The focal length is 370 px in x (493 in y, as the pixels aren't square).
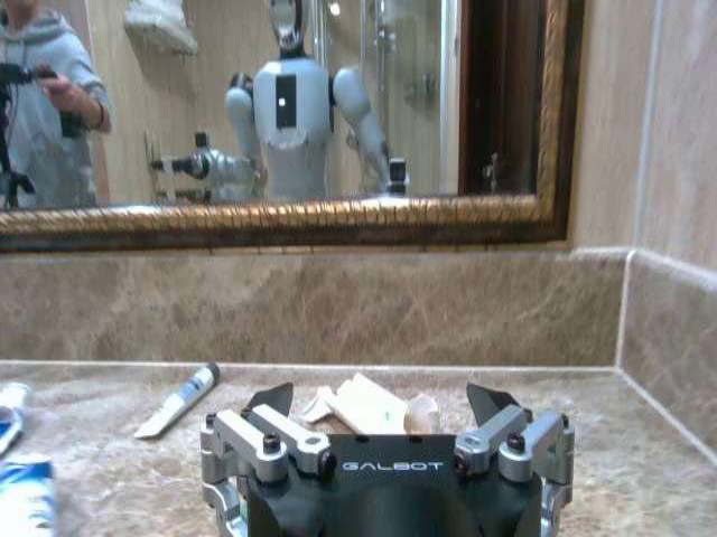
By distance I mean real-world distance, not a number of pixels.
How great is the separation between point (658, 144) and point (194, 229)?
1.932 feet

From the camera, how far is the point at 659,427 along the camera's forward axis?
383 millimetres

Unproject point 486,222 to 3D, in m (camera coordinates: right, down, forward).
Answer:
(0.161, -0.051, 0.462)

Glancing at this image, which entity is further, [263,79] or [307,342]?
[263,79]

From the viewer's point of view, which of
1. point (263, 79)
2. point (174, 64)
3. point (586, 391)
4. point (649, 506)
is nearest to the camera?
point (649, 506)

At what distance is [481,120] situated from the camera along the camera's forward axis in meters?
1.383

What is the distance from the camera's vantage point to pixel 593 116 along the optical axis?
1.472 feet

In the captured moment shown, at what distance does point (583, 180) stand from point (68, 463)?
0.636m

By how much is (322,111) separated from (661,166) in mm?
1013

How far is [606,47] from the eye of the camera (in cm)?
43.3

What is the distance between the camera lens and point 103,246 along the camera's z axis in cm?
53.1

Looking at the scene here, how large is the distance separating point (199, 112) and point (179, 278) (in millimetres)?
2360

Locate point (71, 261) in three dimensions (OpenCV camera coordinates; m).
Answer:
(-0.429, -0.015, 0.538)

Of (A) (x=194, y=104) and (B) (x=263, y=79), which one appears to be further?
(A) (x=194, y=104)

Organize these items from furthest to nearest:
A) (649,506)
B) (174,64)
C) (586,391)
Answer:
(174,64)
(586,391)
(649,506)

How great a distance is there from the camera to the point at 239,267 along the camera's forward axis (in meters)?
0.516

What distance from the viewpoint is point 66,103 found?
4.350 ft

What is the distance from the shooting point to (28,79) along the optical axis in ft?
4.164

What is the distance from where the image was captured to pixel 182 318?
21.09 inches

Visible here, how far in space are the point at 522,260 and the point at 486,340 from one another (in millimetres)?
93

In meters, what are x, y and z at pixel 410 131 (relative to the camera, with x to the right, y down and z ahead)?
(0.339, -0.724, 2.442)

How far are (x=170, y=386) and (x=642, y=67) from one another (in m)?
0.663
